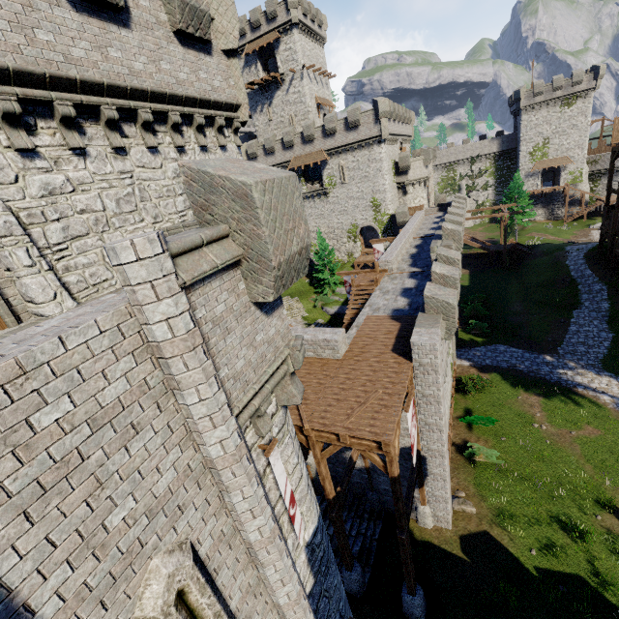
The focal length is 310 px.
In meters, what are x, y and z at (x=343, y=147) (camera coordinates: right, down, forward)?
(4.29, -20.23, 38.66)

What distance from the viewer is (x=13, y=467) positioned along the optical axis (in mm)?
2777

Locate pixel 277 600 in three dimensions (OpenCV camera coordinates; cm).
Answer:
(-62, 556, 593)

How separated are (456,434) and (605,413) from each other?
9244mm

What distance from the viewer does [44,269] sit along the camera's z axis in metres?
6.11

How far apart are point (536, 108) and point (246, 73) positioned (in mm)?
49080

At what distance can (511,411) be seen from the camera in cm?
2133

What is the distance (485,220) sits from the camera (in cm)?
6631

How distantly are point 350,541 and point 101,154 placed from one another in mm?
18450

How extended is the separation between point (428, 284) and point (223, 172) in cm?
1157

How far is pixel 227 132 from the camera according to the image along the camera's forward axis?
439 inches

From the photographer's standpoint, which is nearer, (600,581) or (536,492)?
(600,581)

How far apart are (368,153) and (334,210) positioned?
325 inches

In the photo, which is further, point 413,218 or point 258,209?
point 413,218

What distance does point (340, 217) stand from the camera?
141ft

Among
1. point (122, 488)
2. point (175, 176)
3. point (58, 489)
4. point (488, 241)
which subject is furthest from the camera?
point (488, 241)

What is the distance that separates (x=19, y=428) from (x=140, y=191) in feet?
23.2

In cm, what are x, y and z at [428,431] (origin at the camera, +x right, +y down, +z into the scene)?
(512, 525, 1327)

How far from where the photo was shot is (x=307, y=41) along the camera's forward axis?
4297cm

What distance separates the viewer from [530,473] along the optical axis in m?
17.0

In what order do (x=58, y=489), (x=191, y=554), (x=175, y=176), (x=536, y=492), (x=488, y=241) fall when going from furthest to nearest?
(x=488, y=241) → (x=536, y=492) → (x=175, y=176) → (x=191, y=554) → (x=58, y=489)

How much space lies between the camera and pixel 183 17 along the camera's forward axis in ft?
28.1

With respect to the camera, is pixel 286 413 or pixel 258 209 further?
pixel 286 413
